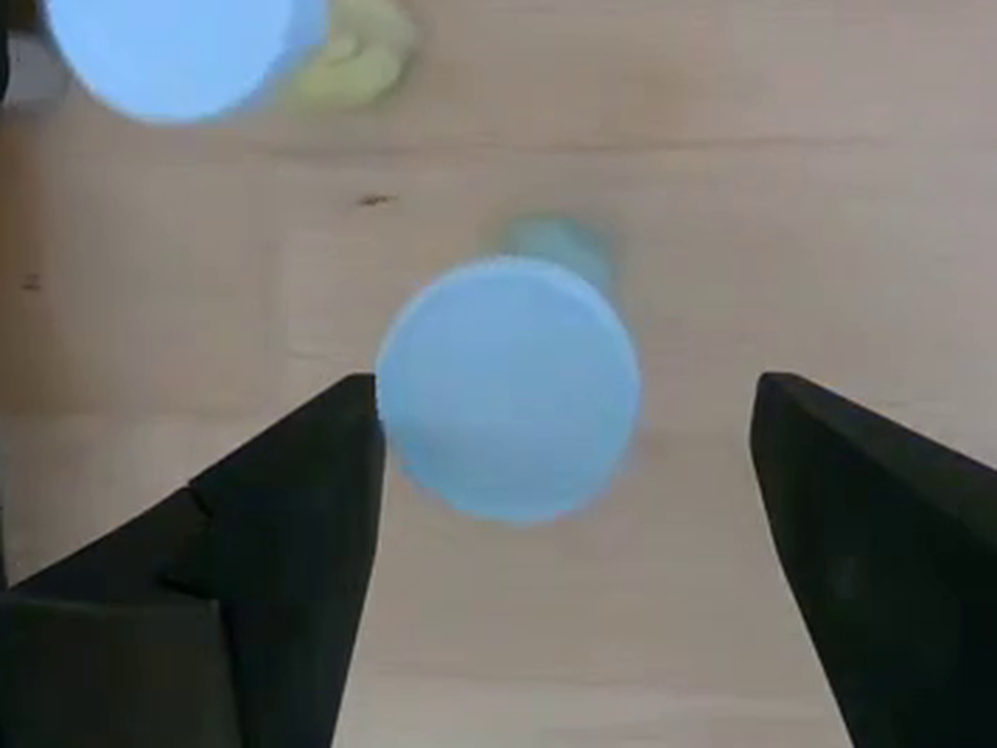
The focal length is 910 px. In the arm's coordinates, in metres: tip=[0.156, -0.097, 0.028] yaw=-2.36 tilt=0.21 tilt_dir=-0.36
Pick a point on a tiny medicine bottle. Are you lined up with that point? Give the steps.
Tiny medicine bottle: at (508, 385)
Spot straight below the gripper: (556, 418)
Offset right in the image ~ -0.005 m
Offset up in the image ~ 0.009 m
Image right, in the arm's axes = (cos(yaw), sin(yaw)) = (cos(-2.36), sin(-2.36)) = (-0.710, -0.704)
Image up, in the arm's axes = (-sin(yaw), cos(yaw)) = (0.704, -0.710)
Move = offset right * image right + offset up * image up = -0.005 * (-0.710, -0.704) + 0.009 * (0.704, -0.710) = (0.010, -0.003) m
Goal = tip + move = (0.156, -0.097) + (0.010, -0.003) = (0.166, -0.100) m
Length of the move = sqrt(0.010**2 + (-0.003)**2) = 0.010 m
Lined up (within 0.02 m)? 0.010 < 0.02, so yes
